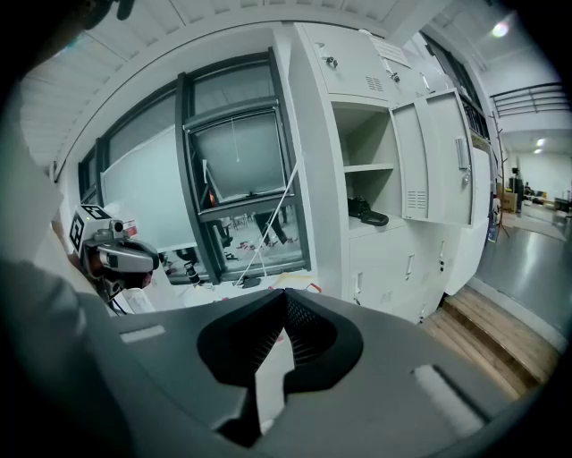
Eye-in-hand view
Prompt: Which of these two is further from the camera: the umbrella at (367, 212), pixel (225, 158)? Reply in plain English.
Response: Of the umbrella at (367, 212) and pixel (225, 158), the one with the larger depth is pixel (225, 158).

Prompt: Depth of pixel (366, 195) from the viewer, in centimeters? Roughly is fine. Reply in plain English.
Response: In this image, the depth of pixel (366, 195) is roughly 66 cm.

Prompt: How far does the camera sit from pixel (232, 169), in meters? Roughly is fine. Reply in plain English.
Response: From the lens, pixel (232, 169) is about 1.20 m away.

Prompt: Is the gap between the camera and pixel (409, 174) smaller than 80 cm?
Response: Yes

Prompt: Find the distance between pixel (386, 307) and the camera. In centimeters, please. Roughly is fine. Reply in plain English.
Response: In this image, the depth of pixel (386, 307) is roughly 52 cm.

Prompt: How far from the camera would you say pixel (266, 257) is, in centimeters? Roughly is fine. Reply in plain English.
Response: Pixel (266, 257) lies at roughly 141 cm from the camera.

